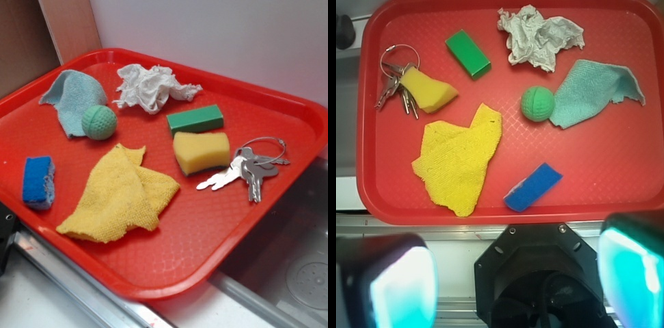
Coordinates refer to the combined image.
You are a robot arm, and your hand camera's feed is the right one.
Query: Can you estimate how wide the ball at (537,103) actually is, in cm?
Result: Approx. 4.0 cm
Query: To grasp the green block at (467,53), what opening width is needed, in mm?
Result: Approx. 30 mm
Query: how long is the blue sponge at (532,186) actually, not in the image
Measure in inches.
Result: Approx. 2.8 in
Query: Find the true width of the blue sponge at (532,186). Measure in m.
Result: Approx. 0.028 m
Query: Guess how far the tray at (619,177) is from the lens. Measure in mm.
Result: Approx. 289 mm
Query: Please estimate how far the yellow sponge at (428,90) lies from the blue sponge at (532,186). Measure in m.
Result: Approx. 0.167 m
